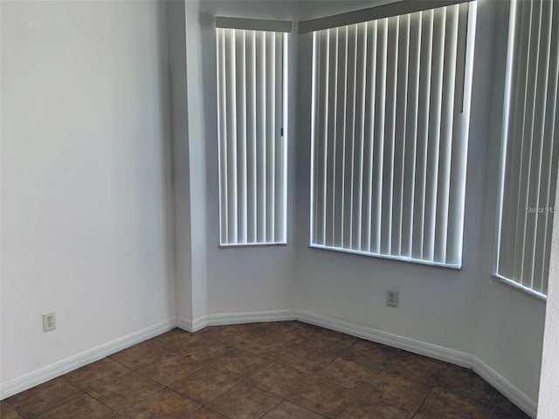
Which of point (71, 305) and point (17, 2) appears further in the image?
point (71, 305)

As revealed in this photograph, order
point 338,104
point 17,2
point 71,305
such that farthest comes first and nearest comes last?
point 338,104 > point 71,305 > point 17,2

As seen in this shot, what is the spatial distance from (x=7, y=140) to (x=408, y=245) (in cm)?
238

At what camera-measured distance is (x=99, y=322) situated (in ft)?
8.48

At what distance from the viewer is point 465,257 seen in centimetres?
246

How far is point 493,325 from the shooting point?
2.32 m

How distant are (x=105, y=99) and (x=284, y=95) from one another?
1.23 meters

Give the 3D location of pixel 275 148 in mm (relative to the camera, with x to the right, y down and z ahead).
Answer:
(-29, -454, 3043)

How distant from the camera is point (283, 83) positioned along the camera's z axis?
9.82ft

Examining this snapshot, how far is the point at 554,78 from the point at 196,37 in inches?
84.7

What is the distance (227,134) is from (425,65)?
1.42 meters

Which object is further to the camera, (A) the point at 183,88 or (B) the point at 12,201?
(A) the point at 183,88

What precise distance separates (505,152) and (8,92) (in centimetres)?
261

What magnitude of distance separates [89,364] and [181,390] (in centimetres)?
70

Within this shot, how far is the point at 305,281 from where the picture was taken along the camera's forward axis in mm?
3160

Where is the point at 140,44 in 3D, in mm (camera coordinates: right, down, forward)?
(-921, -1088, 2688)

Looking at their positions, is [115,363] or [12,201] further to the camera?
[115,363]

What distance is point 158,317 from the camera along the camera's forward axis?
2.98m

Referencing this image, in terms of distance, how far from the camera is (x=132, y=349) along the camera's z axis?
2721 mm

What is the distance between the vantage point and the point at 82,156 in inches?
94.5

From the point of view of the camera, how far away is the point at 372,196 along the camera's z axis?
278 centimetres

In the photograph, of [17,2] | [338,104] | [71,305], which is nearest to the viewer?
[17,2]

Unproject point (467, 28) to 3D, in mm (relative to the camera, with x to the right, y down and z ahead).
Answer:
(1080, -1040, 2332)
